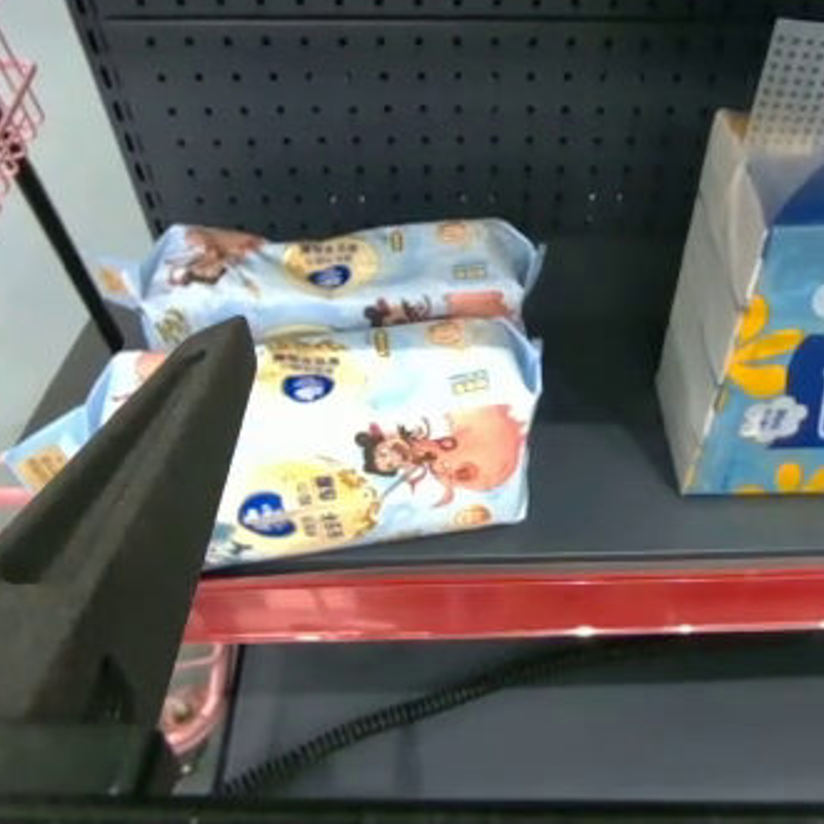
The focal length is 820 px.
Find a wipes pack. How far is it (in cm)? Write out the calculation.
Pixel: (440, 270)
Opposite edges: (104, 292), (540, 255)
Apparent size = sqrt((540 - 104)**2 + (292 - 255)**2) = 438 px
True size ~ 25.8 cm
Depth = focal length * true size / apparent size = 820 * 25.8 / 438 = 48.3 cm
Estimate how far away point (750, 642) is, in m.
0.830
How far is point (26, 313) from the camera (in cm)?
122.1
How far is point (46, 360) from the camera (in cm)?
116.9
